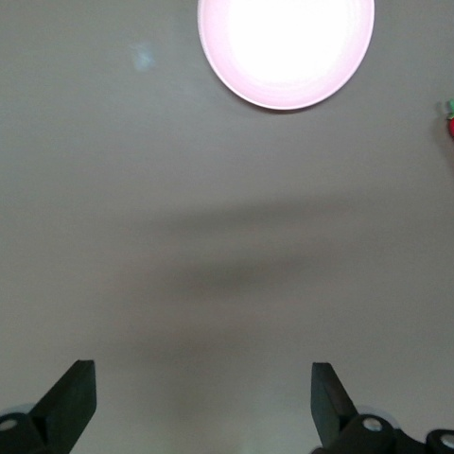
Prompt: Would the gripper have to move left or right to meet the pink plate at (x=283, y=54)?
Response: Compared with the jaws, the pink plate at (x=283, y=54) is off to the right.

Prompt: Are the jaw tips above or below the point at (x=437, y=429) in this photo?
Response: The jaw tips appear above the point at (x=437, y=429) in the photo.

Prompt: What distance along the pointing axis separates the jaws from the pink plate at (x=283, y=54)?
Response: Projected onto the approach axis, the distance from the fingertips to the pink plate at (x=283, y=54) comes to 0.298 meters.

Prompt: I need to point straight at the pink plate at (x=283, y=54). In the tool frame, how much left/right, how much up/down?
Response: To center the pink plate at (x=283, y=54) on the tool axis, the gripper moves 0.076 meters to the right and 0.250 meters up.

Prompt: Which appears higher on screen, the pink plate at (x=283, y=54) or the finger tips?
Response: In the shot, the pink plate at (x=283, y=54) appears higher than the finger tips.

